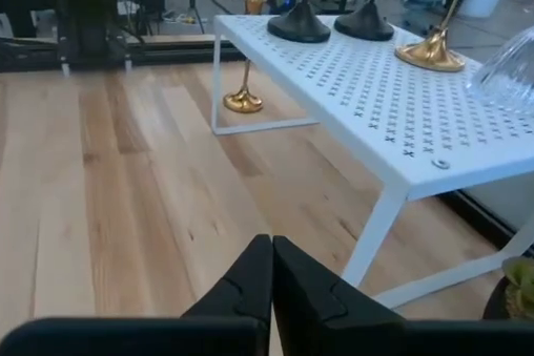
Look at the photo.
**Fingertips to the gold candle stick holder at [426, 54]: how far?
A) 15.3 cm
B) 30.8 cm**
B)

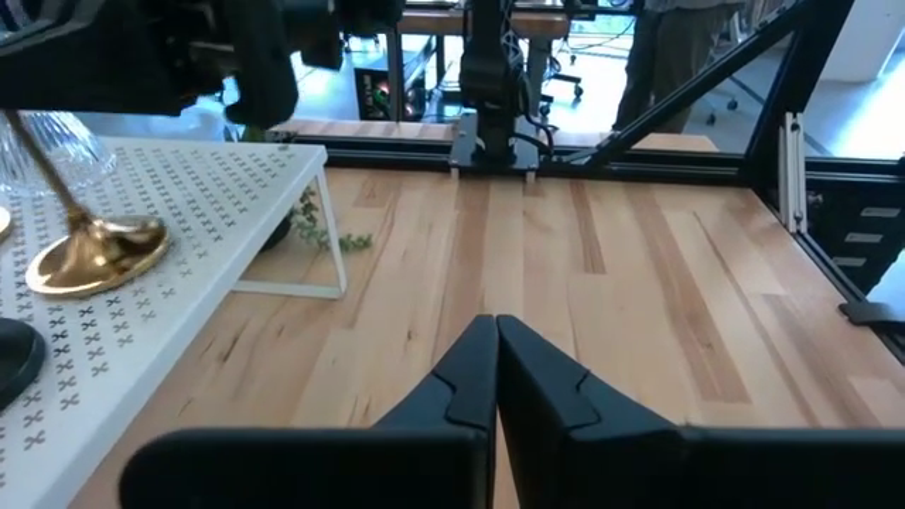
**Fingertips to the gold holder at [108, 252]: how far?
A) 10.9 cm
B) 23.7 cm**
B)

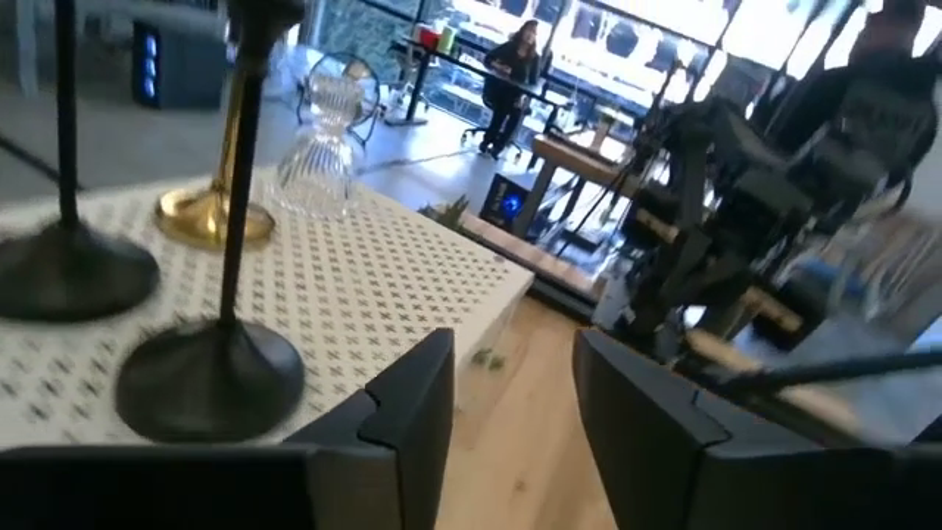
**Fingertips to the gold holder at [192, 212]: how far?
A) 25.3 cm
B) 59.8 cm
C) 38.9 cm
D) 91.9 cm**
A)

